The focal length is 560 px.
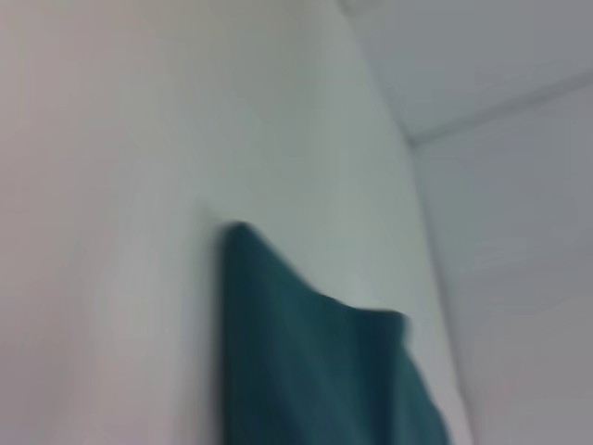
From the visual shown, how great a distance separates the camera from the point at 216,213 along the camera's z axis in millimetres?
360

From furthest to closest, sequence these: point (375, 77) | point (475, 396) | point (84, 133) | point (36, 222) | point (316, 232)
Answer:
point (375, 77)
point (475, 396)
point (316, 232)
point (84, 133)
point (36, 222)

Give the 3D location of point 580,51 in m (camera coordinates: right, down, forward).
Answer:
(0.558, -0.337, 1.097)

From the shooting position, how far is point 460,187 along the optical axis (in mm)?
1133

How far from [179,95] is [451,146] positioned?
931 mm

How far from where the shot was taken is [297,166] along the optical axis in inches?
21.57

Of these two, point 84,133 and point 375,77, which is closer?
point 84,133

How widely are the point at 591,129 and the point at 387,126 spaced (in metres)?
0.372

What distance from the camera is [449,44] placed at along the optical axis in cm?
106.5

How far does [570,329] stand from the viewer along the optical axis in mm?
900

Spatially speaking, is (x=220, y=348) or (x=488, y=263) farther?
(x=488, y=263)

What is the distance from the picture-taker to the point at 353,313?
427 millimetres

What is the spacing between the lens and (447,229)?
1.100m

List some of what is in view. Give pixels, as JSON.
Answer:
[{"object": "blue shirt", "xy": [306, 371]}]

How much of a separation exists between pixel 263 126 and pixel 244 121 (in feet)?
0.131

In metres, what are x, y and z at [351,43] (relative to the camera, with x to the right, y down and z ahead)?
(0.111, -0.334, 1.032)

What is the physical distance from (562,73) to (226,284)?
104.6 centimetres

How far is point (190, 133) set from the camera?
363 millimetres
